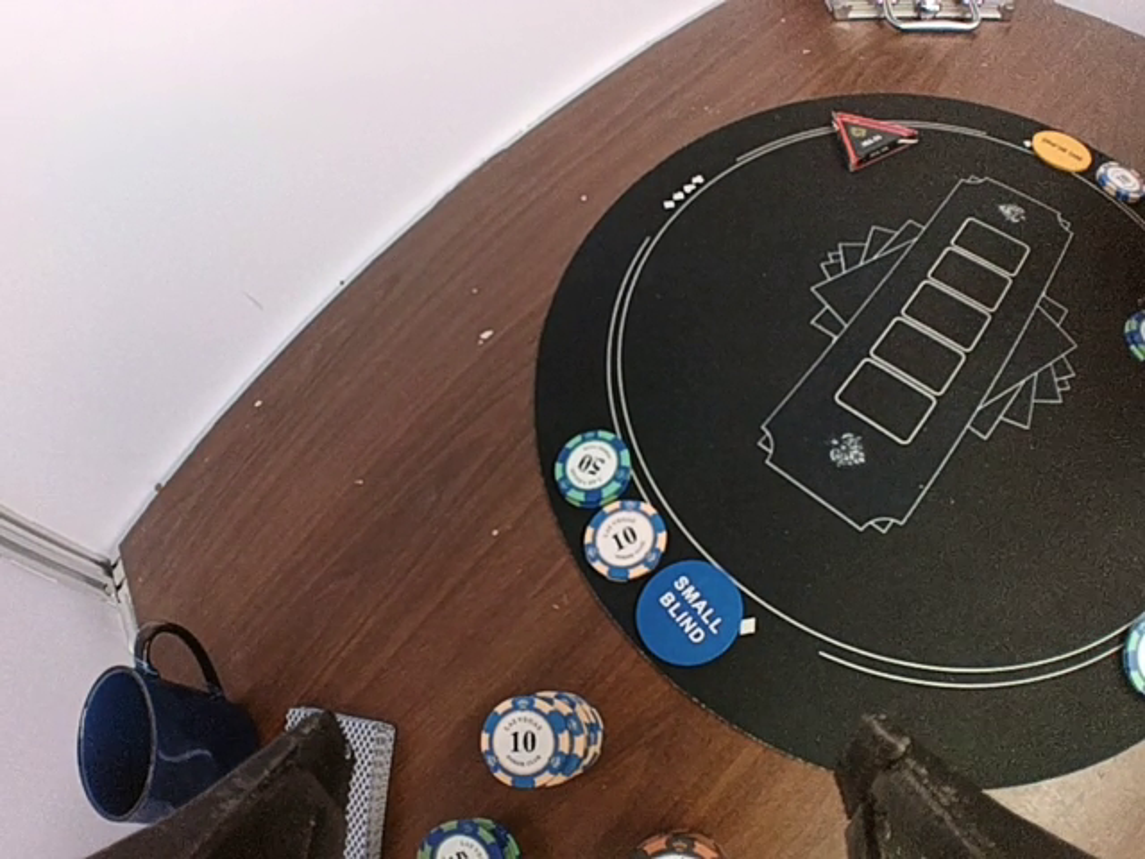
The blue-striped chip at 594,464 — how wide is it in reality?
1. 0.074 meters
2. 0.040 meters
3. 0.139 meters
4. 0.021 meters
2
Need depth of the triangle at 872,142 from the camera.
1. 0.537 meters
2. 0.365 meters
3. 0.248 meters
2
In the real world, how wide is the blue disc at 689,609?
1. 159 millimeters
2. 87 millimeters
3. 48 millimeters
3
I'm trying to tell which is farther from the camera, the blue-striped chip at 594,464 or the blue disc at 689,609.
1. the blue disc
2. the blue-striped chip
2
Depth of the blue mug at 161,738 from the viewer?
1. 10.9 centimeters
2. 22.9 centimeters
2
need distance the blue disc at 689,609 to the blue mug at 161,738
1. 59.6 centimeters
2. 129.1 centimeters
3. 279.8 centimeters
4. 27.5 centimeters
4
